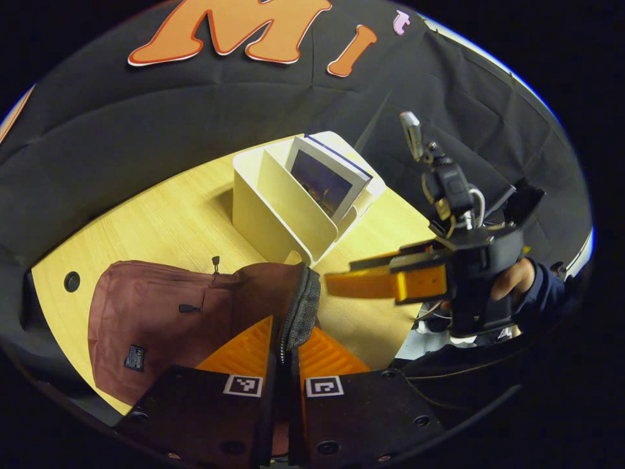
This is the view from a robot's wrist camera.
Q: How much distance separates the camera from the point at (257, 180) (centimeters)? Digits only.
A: 43.0
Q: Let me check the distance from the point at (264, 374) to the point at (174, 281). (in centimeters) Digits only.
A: 26.2
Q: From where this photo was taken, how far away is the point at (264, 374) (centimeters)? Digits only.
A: 6.7
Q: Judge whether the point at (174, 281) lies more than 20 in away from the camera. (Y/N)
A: N
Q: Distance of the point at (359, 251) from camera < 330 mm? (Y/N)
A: N
